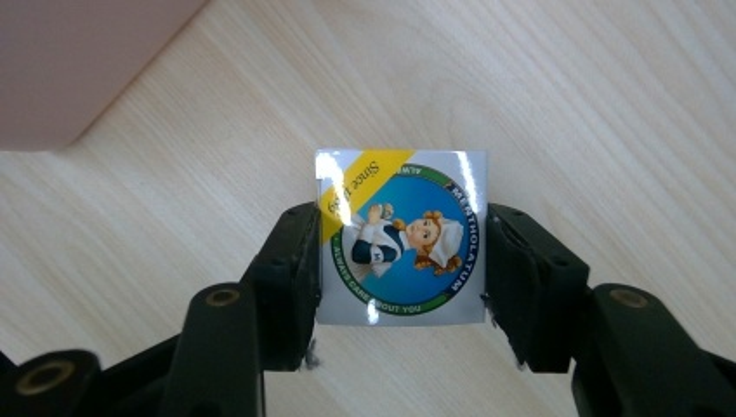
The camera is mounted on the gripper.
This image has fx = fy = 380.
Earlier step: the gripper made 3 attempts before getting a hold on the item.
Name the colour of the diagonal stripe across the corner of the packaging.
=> Yellow.
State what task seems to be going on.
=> The gripper seems to be picking up or placing a small Mentholatum box.
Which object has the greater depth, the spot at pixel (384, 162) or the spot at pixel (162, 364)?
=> the spot at pixel (384, 162)
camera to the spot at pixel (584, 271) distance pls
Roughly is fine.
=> about 7 cm
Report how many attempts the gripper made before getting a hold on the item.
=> The gripper made 3 attempts.
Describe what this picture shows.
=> A black two-fingered gripper holds a small square Mentholatum box over a light wood-grain surface, with part of a pinkish object in the top left corner.
